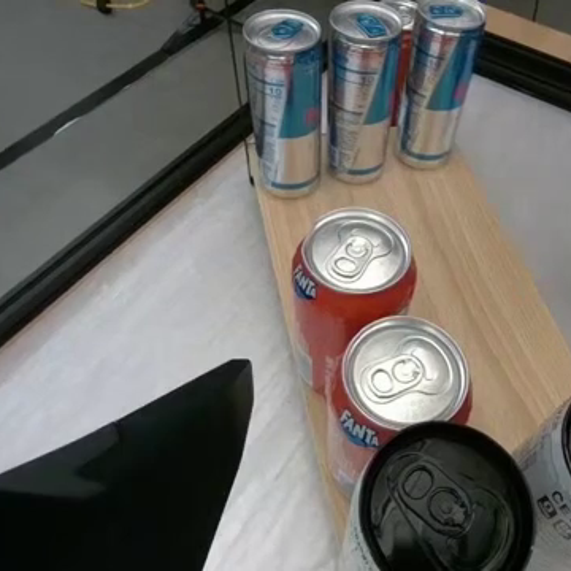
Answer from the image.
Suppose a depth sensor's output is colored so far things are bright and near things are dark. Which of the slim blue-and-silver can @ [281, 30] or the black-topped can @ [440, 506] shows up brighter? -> the slim blue-and-silver can
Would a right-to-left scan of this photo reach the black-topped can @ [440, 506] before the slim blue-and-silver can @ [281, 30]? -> yes
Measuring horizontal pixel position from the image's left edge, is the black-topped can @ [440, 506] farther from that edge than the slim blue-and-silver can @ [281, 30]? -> yes
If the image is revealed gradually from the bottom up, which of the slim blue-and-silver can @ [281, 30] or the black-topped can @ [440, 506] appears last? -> the slim blue-and-silver can
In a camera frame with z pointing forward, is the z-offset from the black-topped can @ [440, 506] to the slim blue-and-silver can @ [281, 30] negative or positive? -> positive
